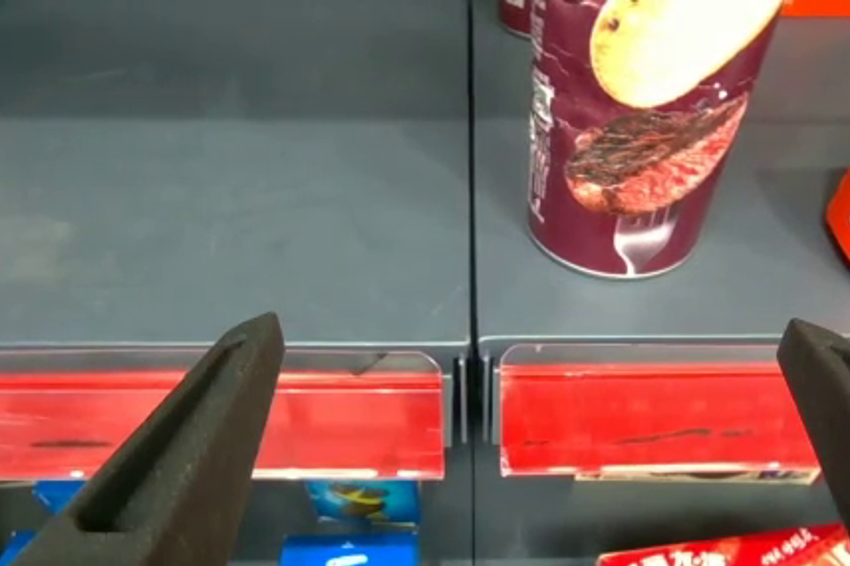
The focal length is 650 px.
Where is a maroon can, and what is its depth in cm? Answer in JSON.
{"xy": [644, 66], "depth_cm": 17.7}
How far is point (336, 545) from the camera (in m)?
0.463
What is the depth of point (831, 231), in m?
0.254
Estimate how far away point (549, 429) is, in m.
0.221
